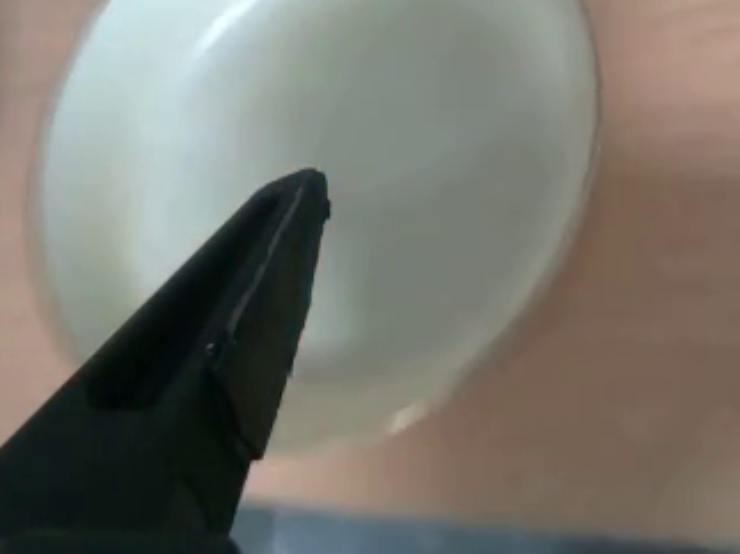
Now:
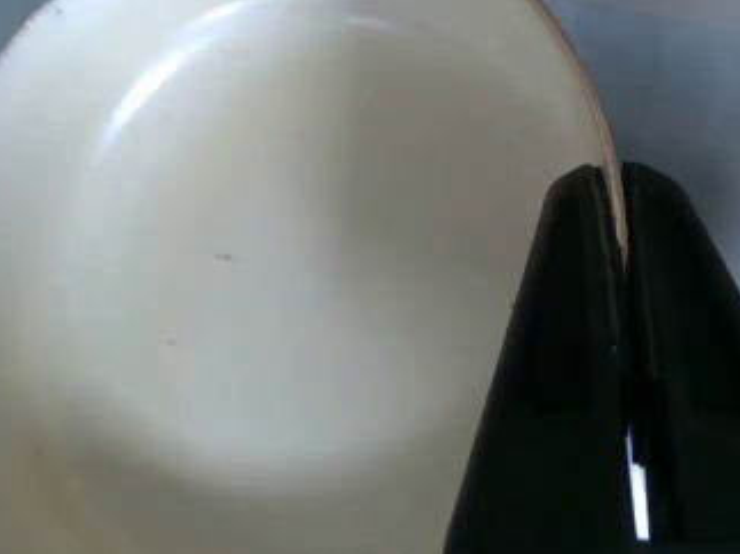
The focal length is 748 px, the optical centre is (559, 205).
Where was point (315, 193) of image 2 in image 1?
out of view
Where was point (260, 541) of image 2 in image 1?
out of view
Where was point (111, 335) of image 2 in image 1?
out of view
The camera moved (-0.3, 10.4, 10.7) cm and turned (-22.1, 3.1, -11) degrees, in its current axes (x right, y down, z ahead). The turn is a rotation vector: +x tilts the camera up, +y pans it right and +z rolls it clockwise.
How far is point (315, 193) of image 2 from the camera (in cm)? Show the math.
Same point in image 1: out of view, so can't triangulate
Depth ~ 16.3 cm
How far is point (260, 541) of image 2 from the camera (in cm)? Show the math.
Same point in image 1: out of view, so can't triangulate
Depth ~ 15.7 cm
